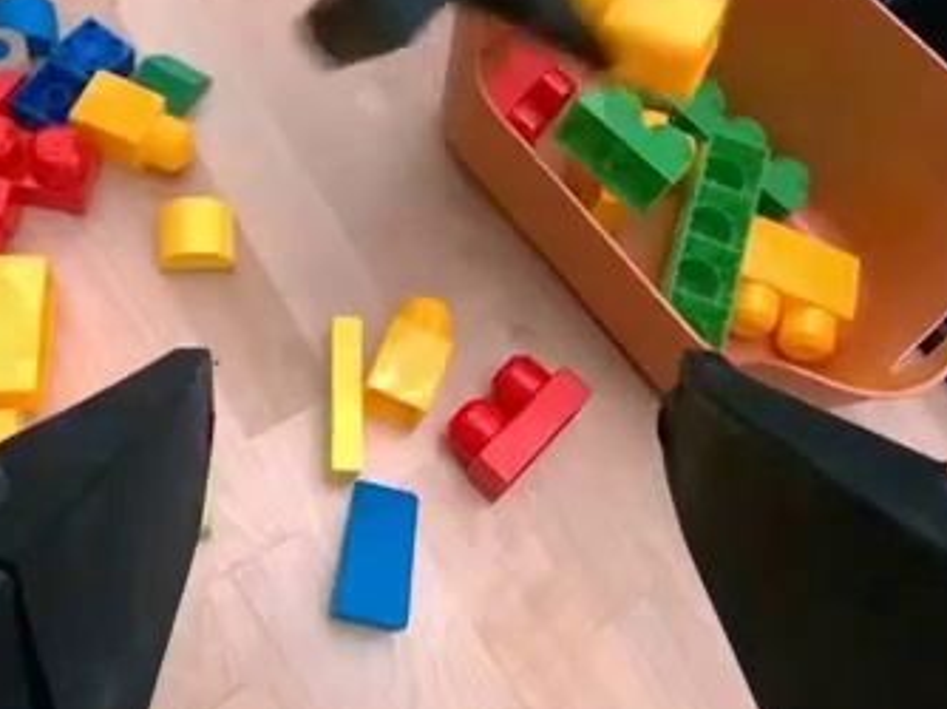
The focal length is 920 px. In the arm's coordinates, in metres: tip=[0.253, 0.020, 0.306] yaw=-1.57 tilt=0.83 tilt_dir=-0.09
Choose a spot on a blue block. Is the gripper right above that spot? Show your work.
Blue block: at (370, 602)
Where the gripper would land: (308, 600)
Error right in the picture ≈ 0.025 m
Error up in the picture ≈ -0.002 m
Picture right, in the arm's axes = (cos(yaw), sin(yaw)) = (cos(-1.57), sin(-1.57)) = (0.001, -1.000)
Picture up, in the arm's axes = (-sin(yaw), cos(yaw)) = (1.000, 0.001)
Move = error right · picture right + error up · picture up = 0.025 · (0.001, -1.000) + (-0.002) · (1.000, 0.001) = (-0.002, -0.025) m
Goal = tip + move = (0.253, 0.020) + (-0.002, -0.025) = (0.251, -0.005) m
Length of the move = √((-0.002)² + (-0.025)²) = 0.025 m
Lined up (within 0.02 m)? 0.025 ≥ 0.02, so no
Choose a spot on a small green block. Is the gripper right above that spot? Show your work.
Small green block: at (168, 75)
Where the gripper would land: (308, 600)
Error right in the picture ≈ -0.081 m
Error up in the picture ≈ 0.252 m
Picture right, in the arm's axes = (cos(yaw), sin(yaw)) = (cos(-1.57), sin(-1.57)) = (0.001, -1.000)
Picture up, in the arm's axes = (-sin(yaw), cos(yaw)) = (1.000, 0.001)
Move = error right · picture right + error up · picture up = -0.081 · (0.001, -1.000) + 0.252 · (1.000, 0.001) = (0.252, 0.081) m
Goal = tip + move = (0.253, 0.020) + (0.252, 0.081) = (0.505, 0.101) m
Length of the move = √(0.252² + 0.081²) = 0.265 m
Lined up (within 0.02 m)? 0.265 ≥ 0.02, so no
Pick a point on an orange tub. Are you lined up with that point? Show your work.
Orange tub: at (937, 194)
Where the gripper would land: (308, 600)
Error right in the picture ≈ 0.294 m
Error up in the picture ≈ 0.179 m
Picture right, in the arm's axes = (cos(yaw), sin(yaw)) = (cos(-1.57), sin(-1.57)) = (0.001, -1.000)
Picture up, in the arm's axes = (-sin(yaw), cos(yaw)) = (1.000, 0.001)
Move = error right · picture right + error up · picture up = 0.294 · (0.001, -1.000) + 0.179 · (1.000, 0.001) = (0.179, -0.294) m
Goal = tip + move = (0.253, 0.020) + (0.179, -0.294) = (0.432, -0.274) m
Length of the move = √(0.179² + (-0.294)²) = 0.344 m
Lined up (within 0.02 m)? 0.344 ≥ 0.02, so no
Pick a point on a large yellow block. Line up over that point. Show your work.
Large yellow block: at (415, 355)
Where the gripper would land: (308, 600)
Error right in the picture ≈ 0.045 m
Error up in the picture ≈ 0.103 m
Picture right, in the arm's axes = (cos(yaw), sin(yaw)) = (cos(-1.57), sin(-1.57)) = (0.001, -1.000)
Picture up, in the arm's axes = (-sin(yaw), cos(yaw)) = (1.000, 0.001)
Move = error right · picture right + error up · picture up = 0.045 · (0.001, -1.000) + 0.103 · (1.000, 0.001) = (0.103, -0.045) m
Goal = tip + move = (0.253, 0.020) + (0.103, -0.045) = (0.356, -0.025) m
Length of the move = √(0.103² + (-0.045)²) = 0.112 m
Lined up already (within 0.02 m)? 0.112 ≥ 0.02, so no
